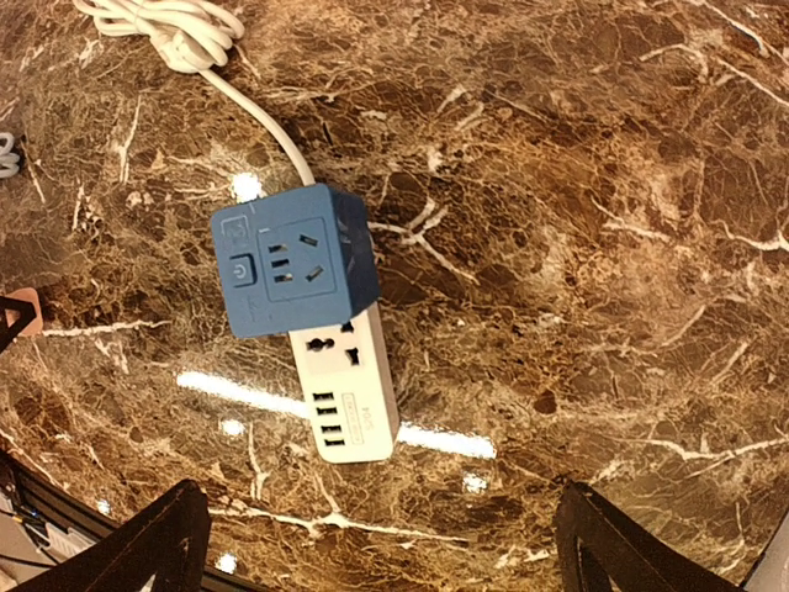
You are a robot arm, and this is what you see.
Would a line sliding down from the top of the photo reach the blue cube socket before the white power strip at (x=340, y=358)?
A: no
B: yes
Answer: B: yes
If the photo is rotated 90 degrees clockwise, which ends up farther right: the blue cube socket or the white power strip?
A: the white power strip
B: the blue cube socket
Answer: B: the blue cube socket
